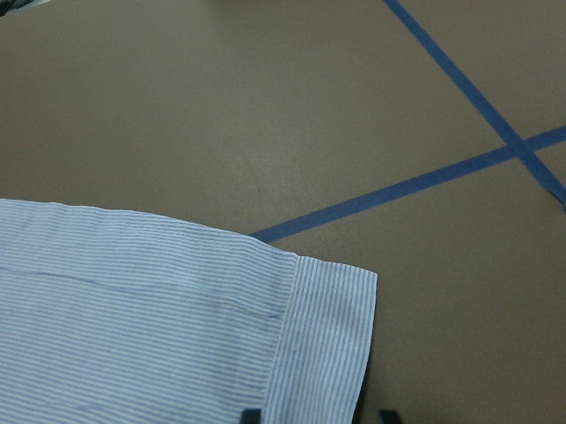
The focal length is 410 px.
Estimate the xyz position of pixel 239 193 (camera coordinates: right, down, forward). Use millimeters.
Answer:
(-29, -11, 264)

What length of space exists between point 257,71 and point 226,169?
10.0cm

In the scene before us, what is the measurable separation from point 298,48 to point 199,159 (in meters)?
0.13

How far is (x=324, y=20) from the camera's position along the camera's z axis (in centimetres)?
35.2

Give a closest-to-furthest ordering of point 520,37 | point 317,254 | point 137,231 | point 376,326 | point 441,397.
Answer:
point 441,397 → point 376,326 → point 317,254 → point 137,231 → point 520,37

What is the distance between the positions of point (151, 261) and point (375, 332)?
0.443 feet

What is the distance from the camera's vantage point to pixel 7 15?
18.24 inches

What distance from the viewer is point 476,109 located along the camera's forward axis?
26.8 cm

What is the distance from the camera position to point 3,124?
35.0 cm

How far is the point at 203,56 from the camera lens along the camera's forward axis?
354 mm

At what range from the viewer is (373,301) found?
209 millimetres

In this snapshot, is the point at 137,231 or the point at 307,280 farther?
the point at 137,231

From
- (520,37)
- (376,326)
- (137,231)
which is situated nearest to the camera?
(376,326)

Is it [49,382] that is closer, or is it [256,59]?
[49,382]

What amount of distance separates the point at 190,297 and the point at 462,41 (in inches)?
10.55

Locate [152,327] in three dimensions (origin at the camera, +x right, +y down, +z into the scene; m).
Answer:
(-0.072, 0.064, 0.223)

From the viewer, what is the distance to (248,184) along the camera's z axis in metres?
0.27

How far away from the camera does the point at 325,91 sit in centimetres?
30.2

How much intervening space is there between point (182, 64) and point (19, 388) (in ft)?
0.87

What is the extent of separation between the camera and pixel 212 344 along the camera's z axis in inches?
8.30

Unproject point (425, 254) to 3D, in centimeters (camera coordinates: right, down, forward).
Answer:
(7.6, 2.4, 21.9)

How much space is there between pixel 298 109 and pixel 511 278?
0.18 metres

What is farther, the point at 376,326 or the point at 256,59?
the point at 256,59
